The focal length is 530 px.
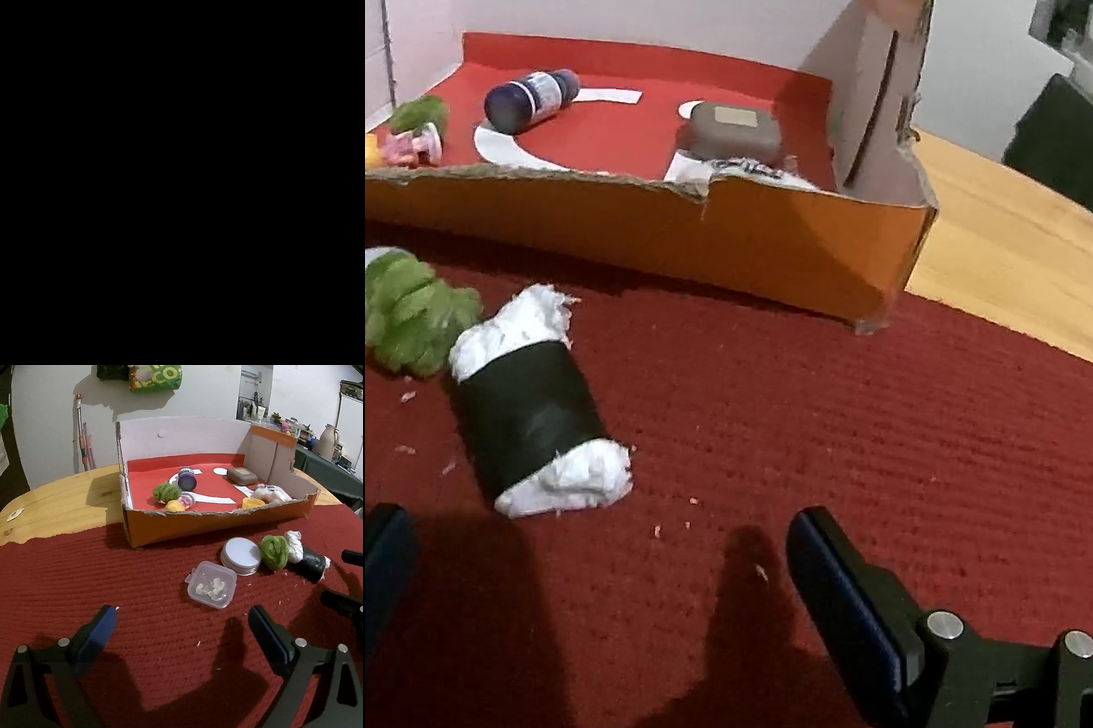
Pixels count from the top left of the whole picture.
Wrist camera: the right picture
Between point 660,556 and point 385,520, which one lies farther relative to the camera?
point 660,556

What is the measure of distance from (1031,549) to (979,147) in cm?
129.5

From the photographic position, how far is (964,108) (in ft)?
3.63

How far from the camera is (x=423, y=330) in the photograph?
0.13 m

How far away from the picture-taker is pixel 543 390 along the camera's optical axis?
0.12 meters

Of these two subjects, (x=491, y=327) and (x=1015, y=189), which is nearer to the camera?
(x=491, y=327)

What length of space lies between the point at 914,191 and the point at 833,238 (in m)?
0.04

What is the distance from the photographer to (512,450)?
115mm

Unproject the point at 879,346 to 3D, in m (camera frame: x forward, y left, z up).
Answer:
(0.186, -0.054, 0.006)

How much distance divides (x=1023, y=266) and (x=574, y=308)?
0.25 m

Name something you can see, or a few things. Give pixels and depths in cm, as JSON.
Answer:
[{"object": "orange cardboard box", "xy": [602, 232], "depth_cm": 16.1}, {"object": "green pompom", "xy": [413, 319], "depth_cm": 12.6}]

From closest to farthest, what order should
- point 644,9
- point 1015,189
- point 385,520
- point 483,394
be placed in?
point 385,520 < point 483,394 < point 644,9 < point 1015,189

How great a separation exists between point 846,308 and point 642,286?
71mm

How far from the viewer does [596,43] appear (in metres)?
0.27

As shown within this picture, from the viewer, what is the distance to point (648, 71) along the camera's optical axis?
0.29 metres

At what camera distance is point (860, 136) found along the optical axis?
264 millimetres

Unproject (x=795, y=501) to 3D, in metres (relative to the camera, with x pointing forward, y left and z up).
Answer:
(0.139, -0.019, -0.036)

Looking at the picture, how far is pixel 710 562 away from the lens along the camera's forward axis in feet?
0.40
